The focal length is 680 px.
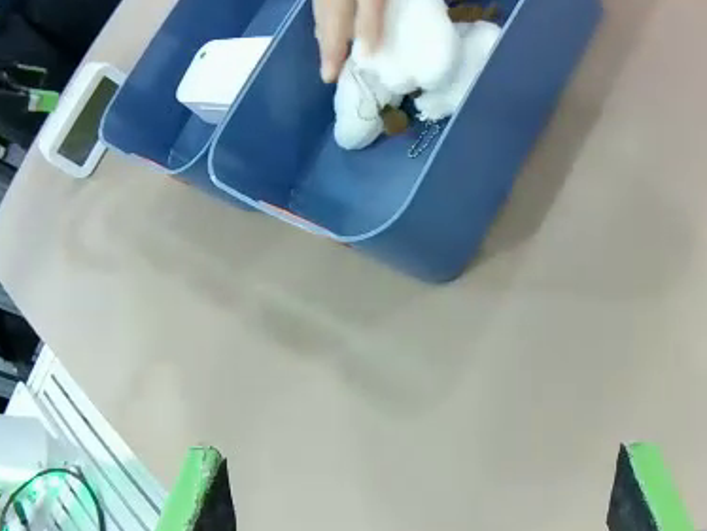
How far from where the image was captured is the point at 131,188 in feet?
2.417

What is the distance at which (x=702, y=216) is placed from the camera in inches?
14.51

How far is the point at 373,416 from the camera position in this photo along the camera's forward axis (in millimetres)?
448

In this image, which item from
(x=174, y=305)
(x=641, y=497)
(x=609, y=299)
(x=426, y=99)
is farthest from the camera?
(x=174, y=305)

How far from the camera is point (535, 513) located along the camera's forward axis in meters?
0.361

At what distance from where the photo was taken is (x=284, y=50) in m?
0.514

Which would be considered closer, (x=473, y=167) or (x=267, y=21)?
(x=473, y=167)

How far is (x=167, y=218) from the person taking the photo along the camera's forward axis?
0.673m

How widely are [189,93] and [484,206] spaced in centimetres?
32.8

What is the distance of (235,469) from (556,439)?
0.816 feet

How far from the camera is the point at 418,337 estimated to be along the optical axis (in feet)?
1.483

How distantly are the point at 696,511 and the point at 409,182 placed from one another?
0.297 metres

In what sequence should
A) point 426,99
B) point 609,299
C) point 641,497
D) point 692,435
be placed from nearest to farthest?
point 641,497 < point 692,435 < point 609,299 < point 426,99

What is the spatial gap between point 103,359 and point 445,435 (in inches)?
15.30

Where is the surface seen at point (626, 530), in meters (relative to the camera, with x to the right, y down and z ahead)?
(0.052, 0.051, 0.118)

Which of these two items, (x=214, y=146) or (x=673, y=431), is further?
(x=214, y=146)

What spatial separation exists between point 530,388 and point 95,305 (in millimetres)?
485

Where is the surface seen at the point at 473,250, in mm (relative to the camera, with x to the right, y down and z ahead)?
(77, -10, 439)

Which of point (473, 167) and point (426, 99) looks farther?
point (426, 99)

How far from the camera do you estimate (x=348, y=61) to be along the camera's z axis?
479mm

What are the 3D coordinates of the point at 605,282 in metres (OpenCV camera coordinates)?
(0.150, 0.009, 0.390)

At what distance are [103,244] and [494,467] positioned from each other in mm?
518

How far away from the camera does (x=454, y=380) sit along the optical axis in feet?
1.391
